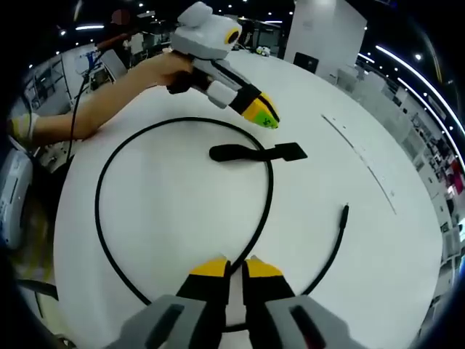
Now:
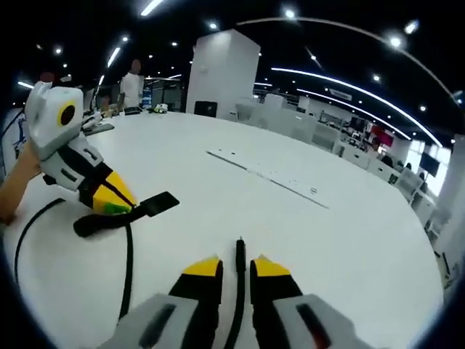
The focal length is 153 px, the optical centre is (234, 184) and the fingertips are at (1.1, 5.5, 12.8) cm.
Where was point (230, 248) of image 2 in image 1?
[338, 209]
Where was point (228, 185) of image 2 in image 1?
[341, 157]
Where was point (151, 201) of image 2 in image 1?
[284, 147]
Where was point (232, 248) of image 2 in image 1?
[340, 209]
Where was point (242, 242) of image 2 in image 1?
[347, 207]
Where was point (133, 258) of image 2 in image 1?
[272, 195]
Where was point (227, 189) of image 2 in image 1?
[340, 160]
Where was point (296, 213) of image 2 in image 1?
[378, 205]
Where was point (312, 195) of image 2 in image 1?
[390, 197]
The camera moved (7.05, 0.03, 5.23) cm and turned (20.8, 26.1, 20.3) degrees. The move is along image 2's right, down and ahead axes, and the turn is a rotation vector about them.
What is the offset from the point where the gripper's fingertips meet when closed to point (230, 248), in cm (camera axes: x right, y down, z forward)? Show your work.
Match in image 1: (338, 209)
Lens distortion: too large to triangulate
Estimated depth ≈ 13.9 cm
Right of the camera ≈ -0.4 cm
Down from the camera ≈ 6.1 cm
From the fingertips = (right, down, depth) − fingertips = (-0.4, 6.1, 13.9) − (1.1, 5.5, 12.8) = (-1.5, 0.6, 1.1) cm
Is that point where the fingertips would close? maybe
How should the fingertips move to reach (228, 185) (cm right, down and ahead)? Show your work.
Match in image 1: (341, 157)
Lens distortion: too large to triangulate
Estimated depth ≈ 24.2 cm
Right of the camera ≈ -1.0 cm
Down from the camera ≈ 0.0 cm
From the fingertips = (right, down, depth) − fingertips = (-1.0, 0.0, 24.2) − (1.1, 5.5, 12.8) = (-2.1, -5.5, 11.4) cm
Is that point where the fingertips would close? no
